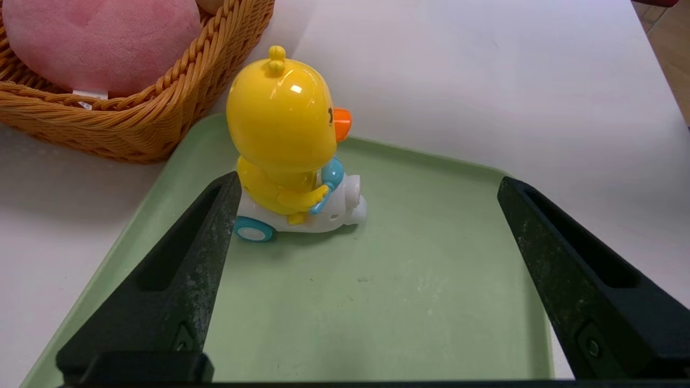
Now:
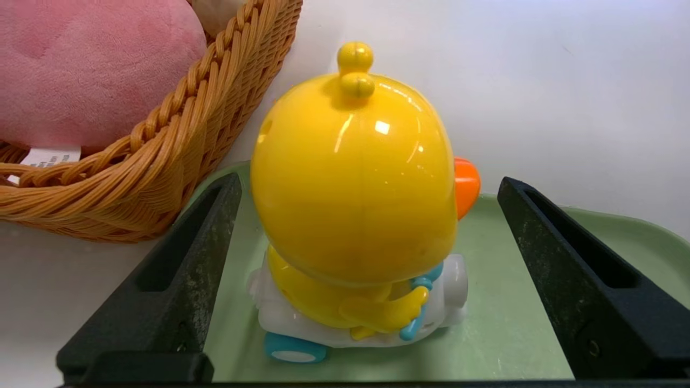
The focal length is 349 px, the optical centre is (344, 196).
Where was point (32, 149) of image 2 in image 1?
[74, 90]
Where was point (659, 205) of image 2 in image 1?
[521, 163]
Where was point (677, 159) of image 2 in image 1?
[545, 132]
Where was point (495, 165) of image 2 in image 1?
[413, 127]
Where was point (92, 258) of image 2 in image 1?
[113, 174]
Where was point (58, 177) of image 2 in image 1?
[114, 106]
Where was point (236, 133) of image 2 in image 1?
[221, 90]
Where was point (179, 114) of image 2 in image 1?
[184, 73]
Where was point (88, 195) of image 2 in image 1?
[132, 118]
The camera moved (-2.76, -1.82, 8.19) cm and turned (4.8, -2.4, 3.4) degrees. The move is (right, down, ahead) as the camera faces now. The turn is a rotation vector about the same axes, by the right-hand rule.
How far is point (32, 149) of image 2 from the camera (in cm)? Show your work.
In image 1: (74, 90)
Lens distortion: small
With the camera's turn undone = (74, 90) rotated by (-4.8, 2.4, -3.4) degrees = (97, 139)
Parallax in x = 97 - 32 = 65 px
Pixels from centre = 97 - 344 = -247 px
Depth = (focal length * move right - pixels from centre * move ahead) / parallax = (349 * (-2.76) - (-247) * 8.19) / 65 = (-963.24 - (-2022.93)) / 65 = 1059.69 / 65 = 16.3 cm
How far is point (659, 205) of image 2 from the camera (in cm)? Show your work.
In image 1: (521, 163)
Lens distortion: small
With the camera's turn undone = (521, 163) rotated by (-4.8, 2.4, -3.4) degrees = (537, 181)
Parallax in x = 537 - 659 = -122 px
Pixels from centre = 537 - 344 = 193 px
Depth = (focal length * move right - pixels from centre * move ahead) / parallax = (349 * (-2.76) - 193 * 8.19) / (-122) = (-963.24 - 1580.67) / (-122) = -2543.91 / (-122) = 20.9 cm
